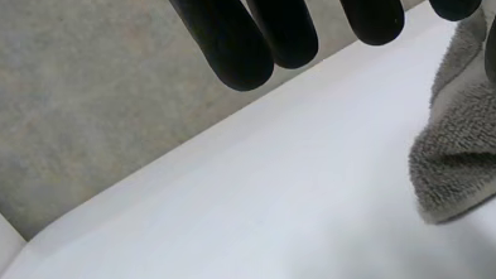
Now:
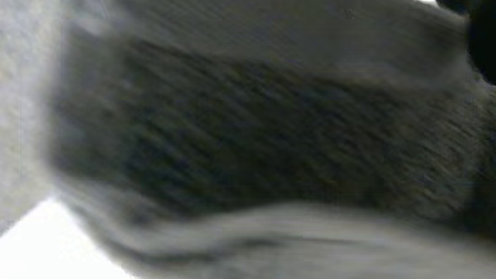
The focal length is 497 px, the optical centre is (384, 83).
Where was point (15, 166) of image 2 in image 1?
[134, 130]
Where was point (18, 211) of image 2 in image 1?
[127, 169]
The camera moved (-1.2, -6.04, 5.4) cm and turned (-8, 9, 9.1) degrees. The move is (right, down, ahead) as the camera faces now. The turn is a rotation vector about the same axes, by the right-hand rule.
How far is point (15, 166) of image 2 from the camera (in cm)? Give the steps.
Match in image 1: (134, 130)
Lens distortion: too large to triangulate
Depth ≈ 56.4 cm
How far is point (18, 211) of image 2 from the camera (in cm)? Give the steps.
Match in image 1: (127, 169)
Lens distortion: too large to triangulate
Depth ≈ 57.5 cm
